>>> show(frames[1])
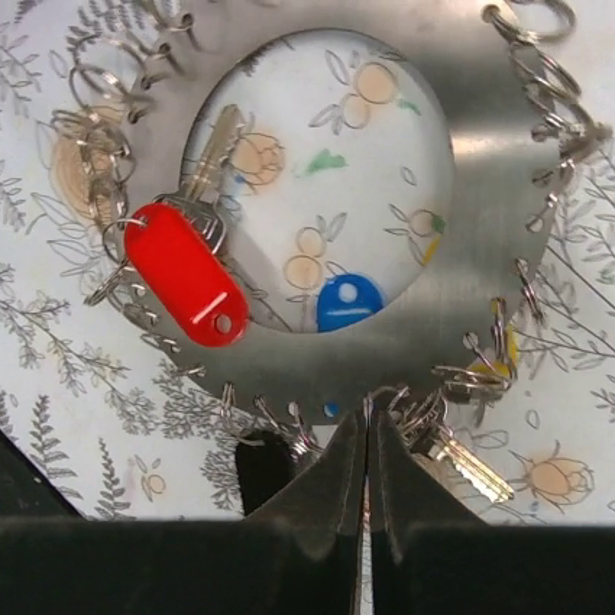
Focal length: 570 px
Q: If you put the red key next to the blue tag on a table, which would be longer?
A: red key
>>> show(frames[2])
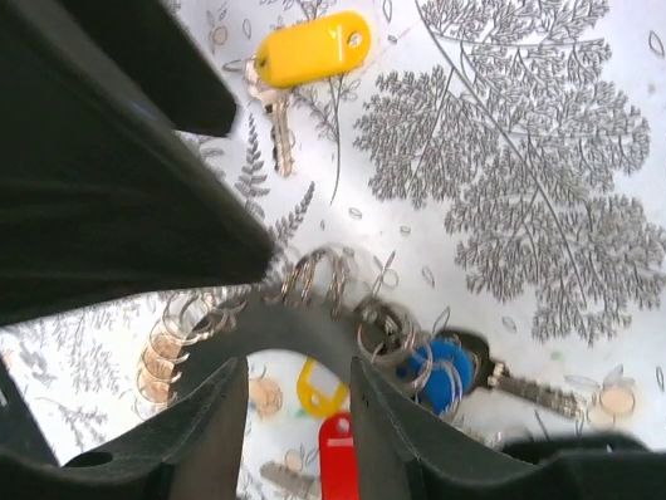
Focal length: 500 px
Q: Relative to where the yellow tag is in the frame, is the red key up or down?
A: down
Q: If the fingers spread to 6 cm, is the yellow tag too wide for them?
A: no
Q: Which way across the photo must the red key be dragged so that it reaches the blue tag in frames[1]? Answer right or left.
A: right
